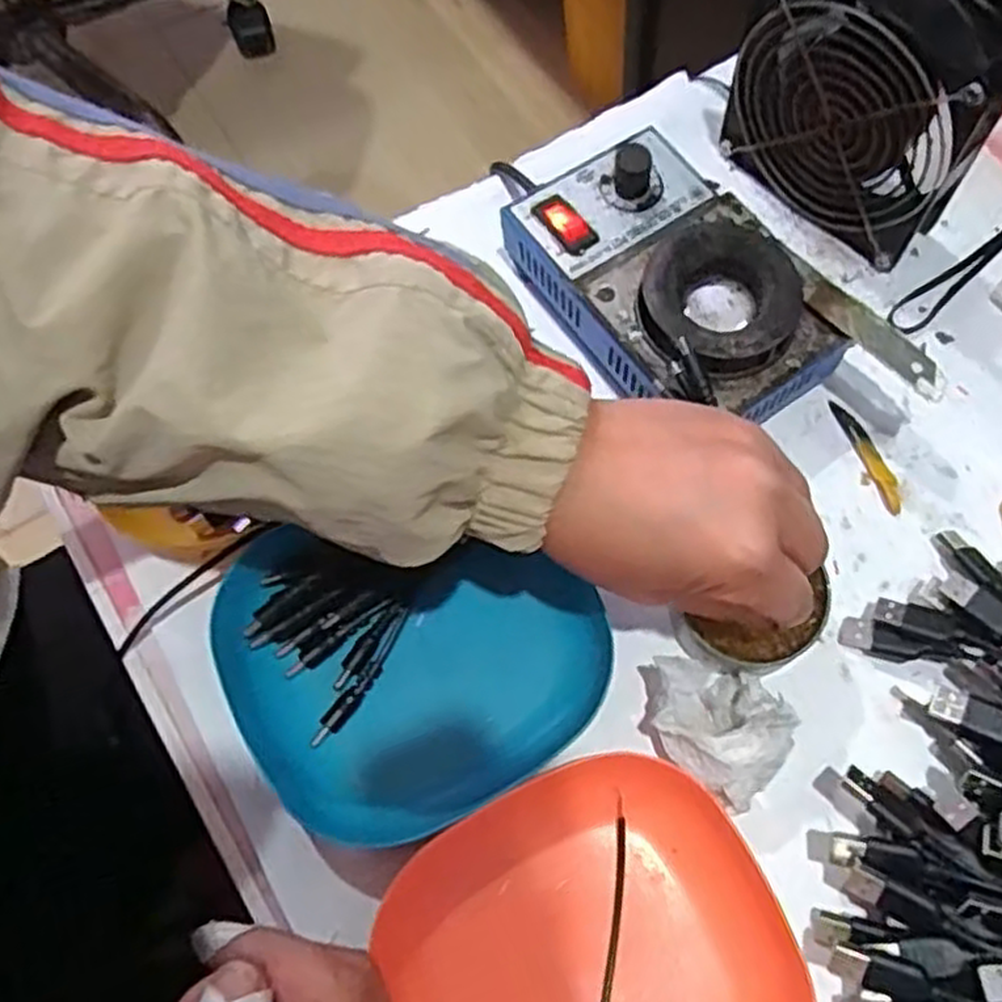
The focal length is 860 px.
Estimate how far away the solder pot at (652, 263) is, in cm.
40.3
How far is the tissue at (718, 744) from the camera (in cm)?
33.9
